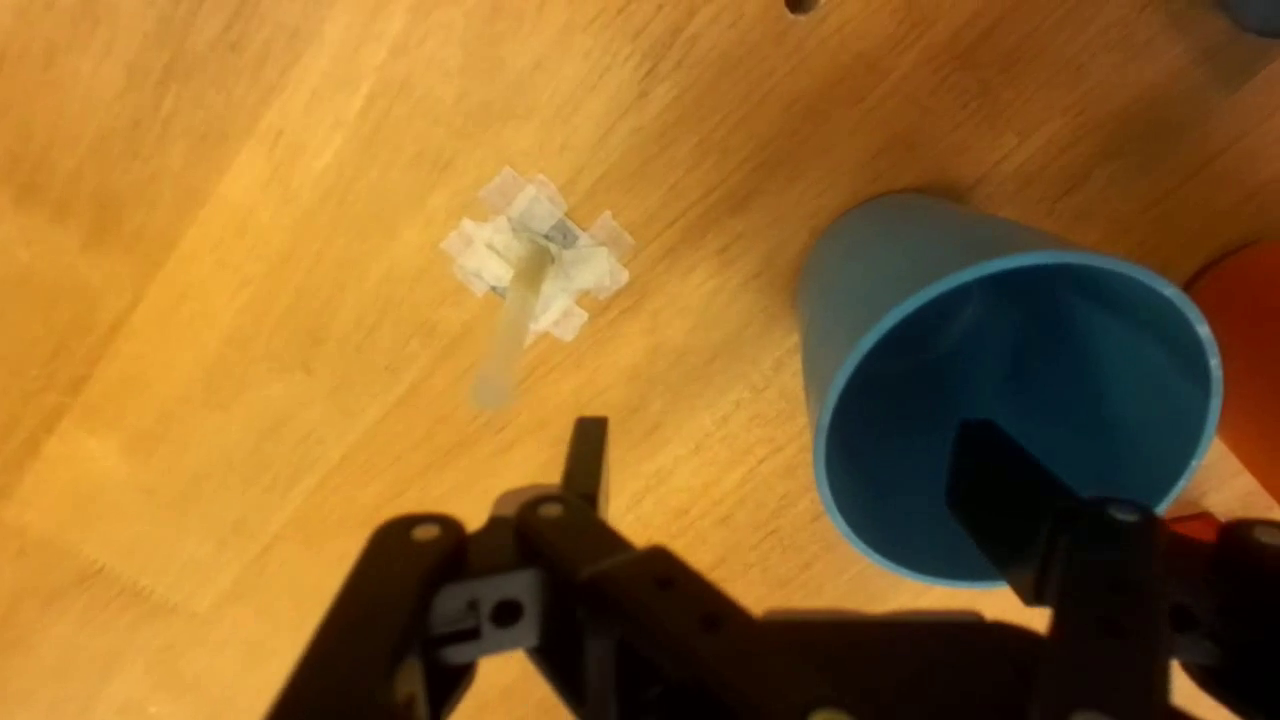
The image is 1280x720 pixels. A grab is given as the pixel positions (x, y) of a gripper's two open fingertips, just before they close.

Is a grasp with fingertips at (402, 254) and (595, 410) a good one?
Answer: Yes

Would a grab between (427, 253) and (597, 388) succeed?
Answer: Yes

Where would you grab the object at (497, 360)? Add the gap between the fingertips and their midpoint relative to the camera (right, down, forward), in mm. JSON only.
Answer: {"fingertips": [[445, 295], [555, 380]], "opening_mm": 29, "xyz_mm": [-30, -5, 155]}

